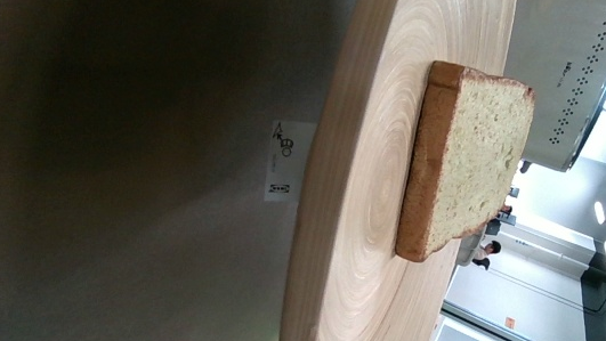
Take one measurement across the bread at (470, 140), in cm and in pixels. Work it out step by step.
True size ≈ 7.8 cm
Endpoints: (448, 241), (485, 74)
Size in pixels = √((485 − 448)² + (241 − 74)²) = 171 px
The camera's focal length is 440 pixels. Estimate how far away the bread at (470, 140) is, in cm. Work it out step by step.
Distance = focal length × true size / size in pixels = 440 × 7.8 / 171 = 20.1 cm
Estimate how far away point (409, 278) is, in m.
0.238
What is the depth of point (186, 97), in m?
0.154
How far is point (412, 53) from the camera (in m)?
0.149
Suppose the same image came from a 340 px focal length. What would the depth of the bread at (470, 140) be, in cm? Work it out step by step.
Distance = focal length × true size / size in pixels = 340 × 7.8 / 171 = 15.5 cm
